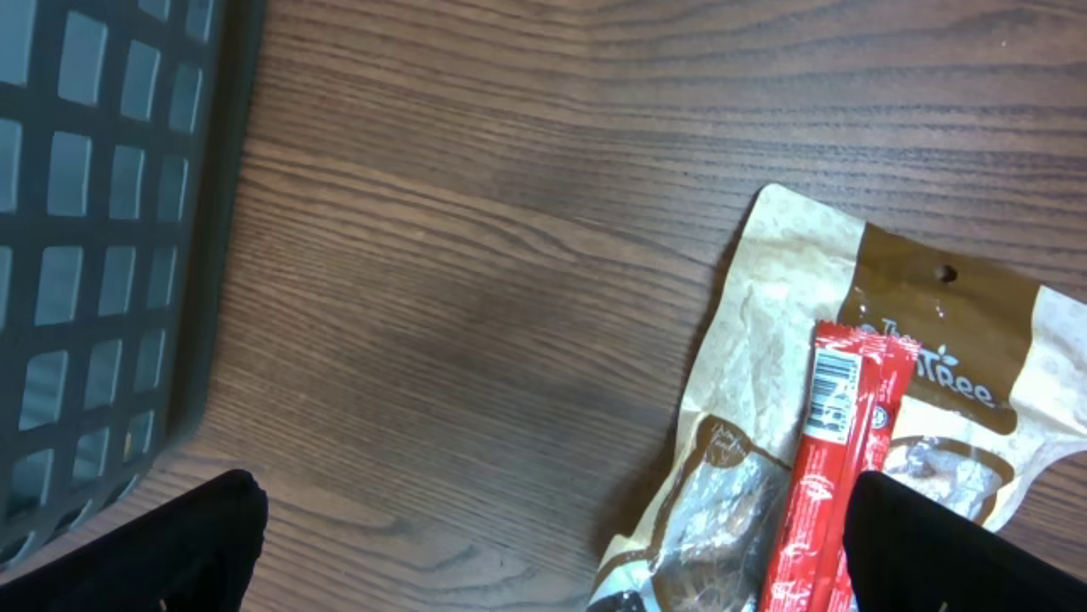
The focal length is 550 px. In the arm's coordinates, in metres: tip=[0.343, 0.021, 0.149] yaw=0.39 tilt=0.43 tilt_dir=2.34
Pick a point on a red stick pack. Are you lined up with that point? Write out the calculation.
Red stick pack: at (861, 364)
Where the gripper would land: (600, 362)
Gap right in the image ≈ 0.097 m
Gap up in the image ≈ 0.009 m
Image right, in the arm's axes = (cos(yaw), sin(yaw)) = (cos(0.39), sin(0.39)) = (0.925, 0.380)
Image up, in the arm's axes = (-sin(yaw), cos(yaw)) = (-0.380, 0.925)
Move = gap right · image right + gap up · image up = 0.097 · (0.925, 0.380) + 0.009 · (-0.380, 0.925) = (0.086, 0.045) m
Goal = tip + move = (0.343, 0.021) + (0.086, 0.045) = (0.429, 0.066) m
Distance to move = √(0.086² + 0.045²) = 0.097 m
Lined up (within 0.02 m)? 0.097 ≥ 0.02, so no
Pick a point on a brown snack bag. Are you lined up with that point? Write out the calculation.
Brown snack bag: at (991, 424)
Where the gripper would land: (600, 362)
Gap right in the image ≈ 0.148 m
Gap up in the image ≈ -0.014 m
Image right, in the arm's axes = (cos(yaw), sin(yaw)) = (cos(0.39), sin(0.39)) = (0.925, 0.380)
Image up, in the arm's axes = (-sin(yaw), cos(yaw)) = (-0.380, 0.925)
Move = gap right · image right + gap up · image up = 0.148 · (0.925, 0.380) + (-0.014) · (-0.380, 0.925) = (0.142, 0.043) m
Goal = tip + move = (0.343, 0.021) + (0.142, 0.043) = (0.485, 0.064) m
Distance to move = √(0.142² + 0.043²) = 0.148 m
Lined up (within 0.02 m)? 0.148 ≥ 0.02, so no
